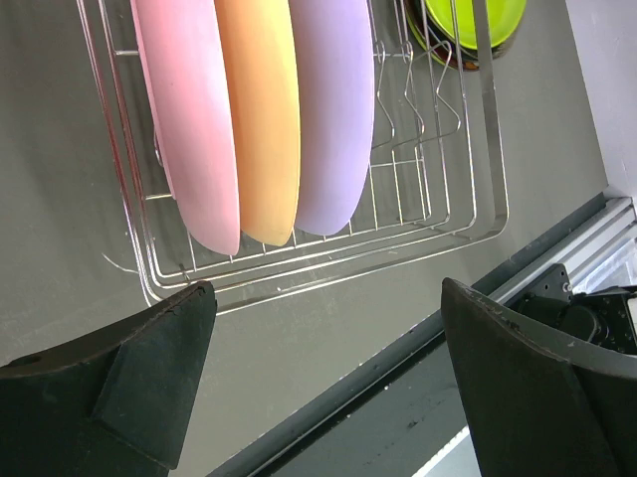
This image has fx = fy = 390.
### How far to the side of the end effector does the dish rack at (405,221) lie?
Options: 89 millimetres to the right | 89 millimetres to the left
89 millimetres to the right

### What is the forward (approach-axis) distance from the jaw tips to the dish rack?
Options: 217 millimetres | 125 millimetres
217 millimetres

